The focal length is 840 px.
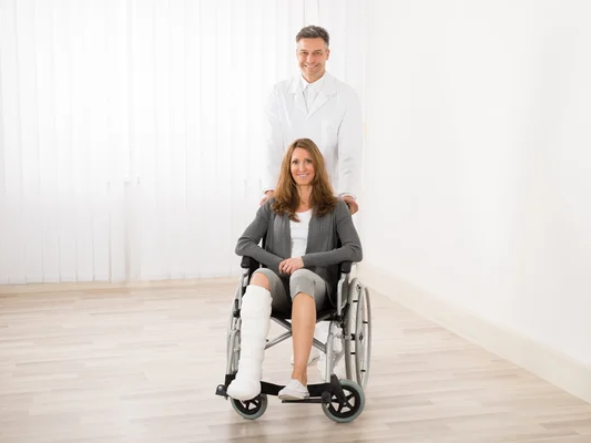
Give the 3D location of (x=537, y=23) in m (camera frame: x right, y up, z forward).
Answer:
(1.06, 0.87, 3.65)

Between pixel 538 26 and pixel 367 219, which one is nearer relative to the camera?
pixel 538 26

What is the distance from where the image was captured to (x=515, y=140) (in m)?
3.83

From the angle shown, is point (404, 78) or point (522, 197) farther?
point (404, 78)

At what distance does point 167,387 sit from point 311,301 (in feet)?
2.80

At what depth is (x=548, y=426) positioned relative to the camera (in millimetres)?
3051

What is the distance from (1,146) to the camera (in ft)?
17.0

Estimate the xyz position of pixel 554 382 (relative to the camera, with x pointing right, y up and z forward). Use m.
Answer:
(1.10, -0.69, 3.54)

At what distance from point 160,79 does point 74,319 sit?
5.59 feet

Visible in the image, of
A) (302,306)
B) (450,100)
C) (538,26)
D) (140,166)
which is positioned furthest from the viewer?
(140,166)

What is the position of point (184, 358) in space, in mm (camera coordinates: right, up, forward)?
(-518, -640, 3920)

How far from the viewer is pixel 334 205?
3.30m

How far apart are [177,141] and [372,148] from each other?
1299mm

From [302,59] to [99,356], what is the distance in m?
1.67

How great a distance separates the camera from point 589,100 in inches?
130

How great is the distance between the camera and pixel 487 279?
415 centimetres

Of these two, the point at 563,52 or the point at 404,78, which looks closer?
the point at 563,52

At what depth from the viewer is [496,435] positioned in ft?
9.72

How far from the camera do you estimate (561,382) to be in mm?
3495

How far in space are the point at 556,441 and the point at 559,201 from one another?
42.0 inches

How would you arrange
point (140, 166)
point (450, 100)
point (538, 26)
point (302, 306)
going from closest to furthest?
point (302, 306)
point (538, 26)
point (450, 100)
point (140, 166)

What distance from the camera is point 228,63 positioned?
5546mm

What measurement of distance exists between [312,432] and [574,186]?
1.47 m
